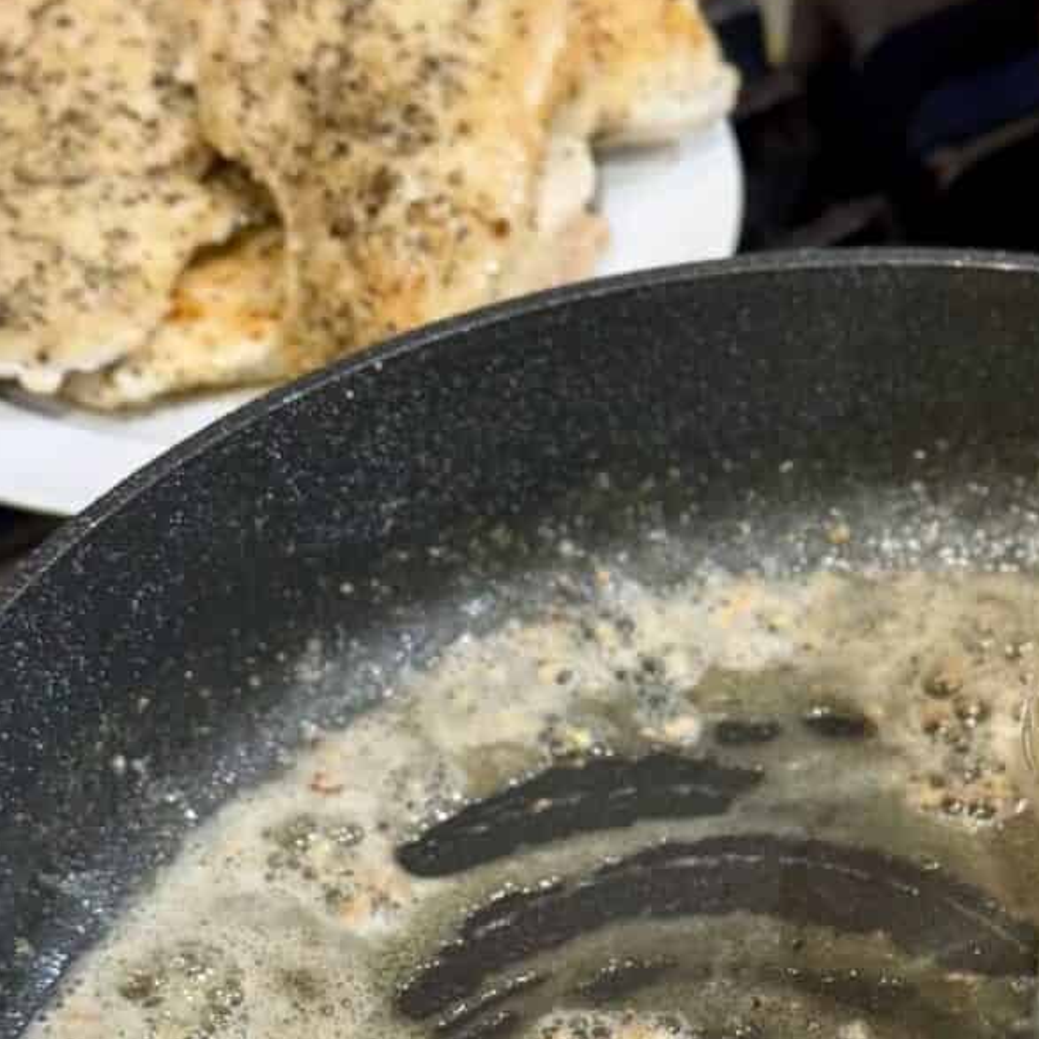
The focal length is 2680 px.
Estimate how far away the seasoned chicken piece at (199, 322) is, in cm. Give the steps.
Endpoints: (281, 235), (103, 412)
Actual span ≈ 4.1 cm
Span in the image = √((281 - 103)² + (412 - 235)²) = 251 px
Distance = focal length × actual span / span in the image = 2680 × 4.1 / 251 = 43.8 cm
